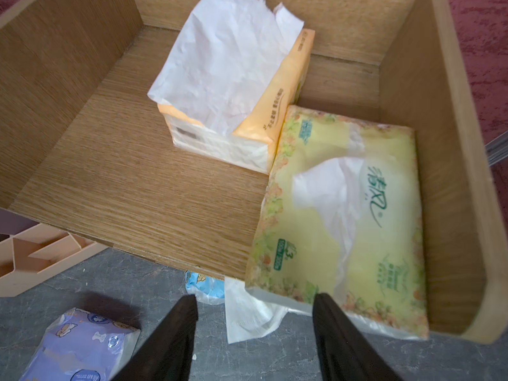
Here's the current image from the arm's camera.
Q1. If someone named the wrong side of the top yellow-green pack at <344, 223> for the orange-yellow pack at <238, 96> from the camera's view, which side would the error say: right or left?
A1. right

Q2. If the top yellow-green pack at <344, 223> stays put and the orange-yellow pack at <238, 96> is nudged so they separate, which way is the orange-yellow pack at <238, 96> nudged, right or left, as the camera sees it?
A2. left

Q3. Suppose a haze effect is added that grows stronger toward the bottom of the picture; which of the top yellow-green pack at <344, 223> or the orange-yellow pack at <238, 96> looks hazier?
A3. the top yellow-green pack

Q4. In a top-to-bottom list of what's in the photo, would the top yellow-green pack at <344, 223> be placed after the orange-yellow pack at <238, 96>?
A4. yes

